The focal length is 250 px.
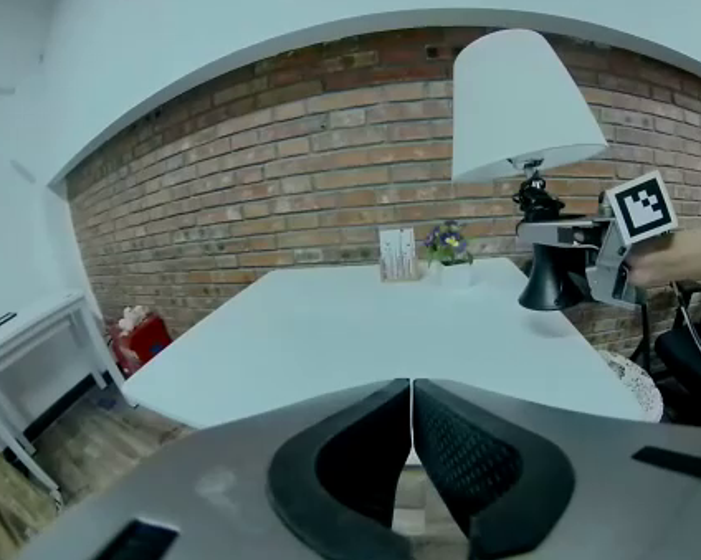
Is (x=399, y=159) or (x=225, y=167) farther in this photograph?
(x=225, y=167)

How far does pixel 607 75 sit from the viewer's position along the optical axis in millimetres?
353

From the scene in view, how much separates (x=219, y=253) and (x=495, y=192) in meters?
0.992

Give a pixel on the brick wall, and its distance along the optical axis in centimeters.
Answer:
(235, 200), 84.2 centimeters

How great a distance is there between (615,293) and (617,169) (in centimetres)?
67.4

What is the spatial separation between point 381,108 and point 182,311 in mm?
1208

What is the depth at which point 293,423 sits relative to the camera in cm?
6.9

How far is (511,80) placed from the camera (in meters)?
0.182

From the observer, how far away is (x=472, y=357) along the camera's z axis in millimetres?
340

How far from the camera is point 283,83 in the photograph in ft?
2.127

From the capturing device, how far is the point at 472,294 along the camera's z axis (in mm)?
506

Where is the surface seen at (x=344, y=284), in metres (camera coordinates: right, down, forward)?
(-0.016, 0.014, 0.682)

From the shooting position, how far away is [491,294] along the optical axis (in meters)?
0.485

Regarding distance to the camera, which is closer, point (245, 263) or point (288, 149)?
point (288, 149)

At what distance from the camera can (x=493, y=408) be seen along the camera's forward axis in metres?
0.066

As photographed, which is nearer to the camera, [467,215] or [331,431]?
[331,431]

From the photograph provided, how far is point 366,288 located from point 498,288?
0.324 metres

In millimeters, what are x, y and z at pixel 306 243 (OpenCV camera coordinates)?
(-146, -119, 830)
